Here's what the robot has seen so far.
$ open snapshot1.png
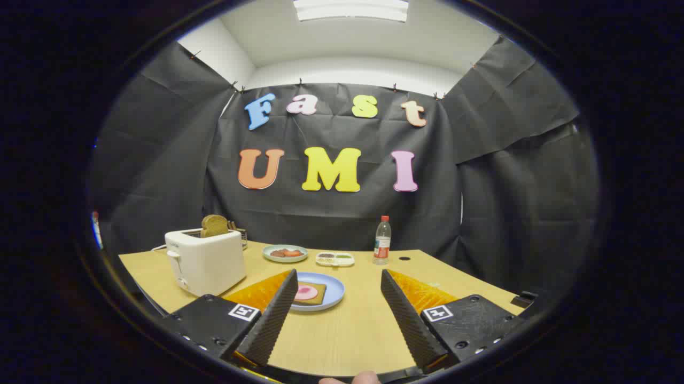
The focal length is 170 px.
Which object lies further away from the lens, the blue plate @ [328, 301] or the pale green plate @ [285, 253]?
the pale green plate
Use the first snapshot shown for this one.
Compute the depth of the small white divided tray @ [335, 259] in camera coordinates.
26 inches
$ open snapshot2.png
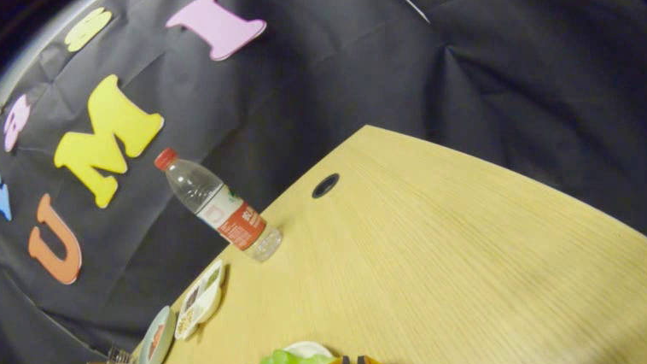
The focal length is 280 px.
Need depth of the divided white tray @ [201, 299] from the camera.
16 inches
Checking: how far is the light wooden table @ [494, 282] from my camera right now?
5 inches
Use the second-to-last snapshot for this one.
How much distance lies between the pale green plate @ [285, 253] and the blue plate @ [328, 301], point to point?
16 inches
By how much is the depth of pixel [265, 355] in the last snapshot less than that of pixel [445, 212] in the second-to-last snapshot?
32 inches
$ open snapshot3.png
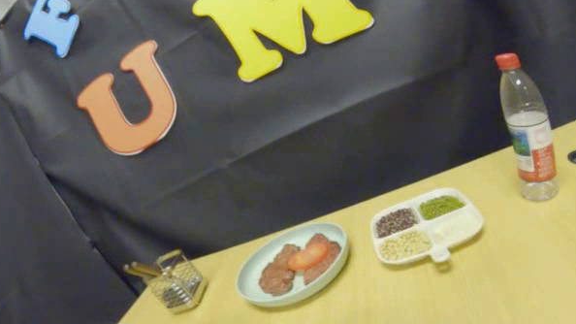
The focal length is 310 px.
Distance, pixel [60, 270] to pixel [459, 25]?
53 inches
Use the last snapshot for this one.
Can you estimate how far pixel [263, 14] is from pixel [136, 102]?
17 inches
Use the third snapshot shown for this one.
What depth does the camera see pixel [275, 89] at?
29 inches
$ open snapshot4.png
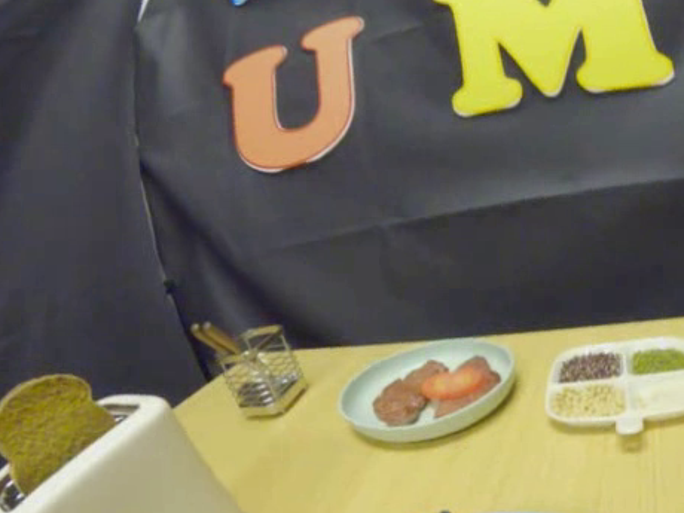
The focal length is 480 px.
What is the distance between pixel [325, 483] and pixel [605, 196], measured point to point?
23 inches
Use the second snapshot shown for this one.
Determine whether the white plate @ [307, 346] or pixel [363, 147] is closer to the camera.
the white plate @ [307, 346]
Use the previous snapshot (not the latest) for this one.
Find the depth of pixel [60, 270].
28 inches
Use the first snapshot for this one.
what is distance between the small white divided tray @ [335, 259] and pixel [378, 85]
56 inches
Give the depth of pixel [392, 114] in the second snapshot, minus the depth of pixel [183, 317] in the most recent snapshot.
-13 inches
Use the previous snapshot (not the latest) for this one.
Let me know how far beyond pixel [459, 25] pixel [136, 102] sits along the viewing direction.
7 inches
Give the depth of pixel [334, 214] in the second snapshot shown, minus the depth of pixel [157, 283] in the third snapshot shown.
-5 inches
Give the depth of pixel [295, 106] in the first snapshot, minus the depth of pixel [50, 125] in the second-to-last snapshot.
12 inches
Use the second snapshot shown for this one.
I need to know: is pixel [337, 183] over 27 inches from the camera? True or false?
false
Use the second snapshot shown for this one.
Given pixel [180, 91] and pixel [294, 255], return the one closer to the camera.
pixel [294, 255]
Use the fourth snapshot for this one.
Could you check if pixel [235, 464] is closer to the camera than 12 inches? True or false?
false
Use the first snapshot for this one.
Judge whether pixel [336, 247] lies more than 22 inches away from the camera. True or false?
true
